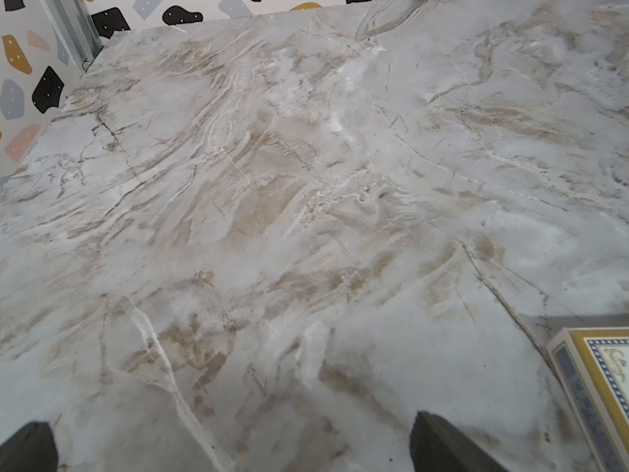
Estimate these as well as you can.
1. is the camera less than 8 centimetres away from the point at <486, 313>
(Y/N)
N
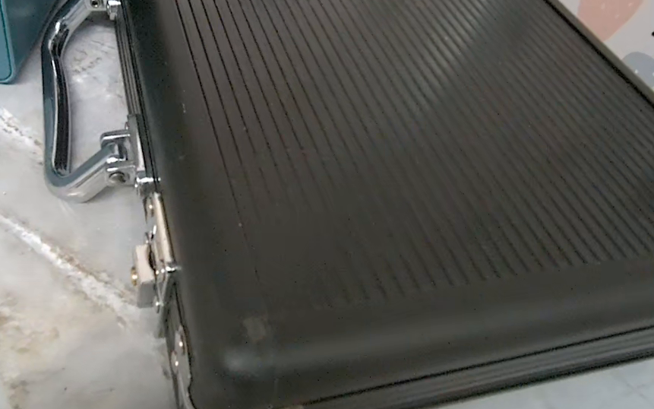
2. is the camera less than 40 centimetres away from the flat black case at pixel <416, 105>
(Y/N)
Y
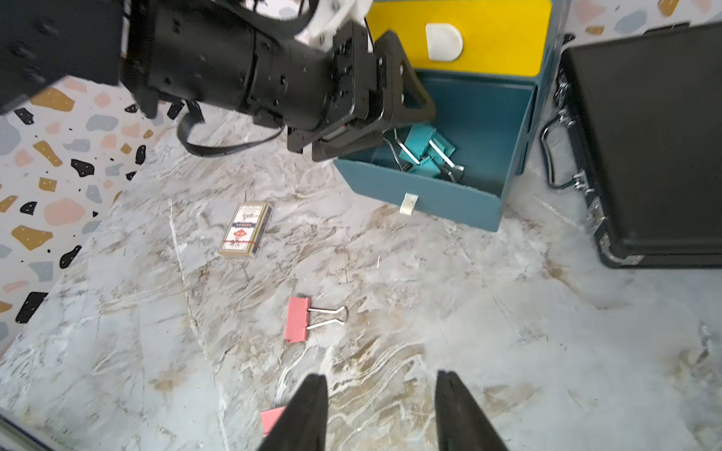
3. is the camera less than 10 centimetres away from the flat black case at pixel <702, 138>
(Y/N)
N
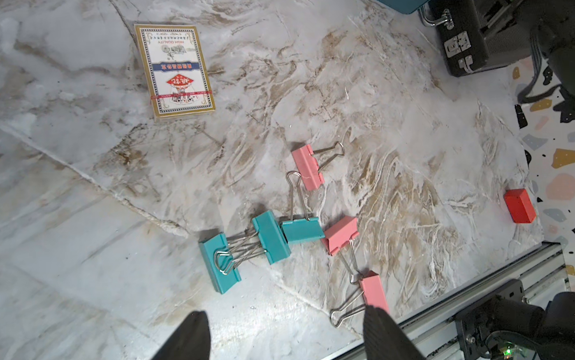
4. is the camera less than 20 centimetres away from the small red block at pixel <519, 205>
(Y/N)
N
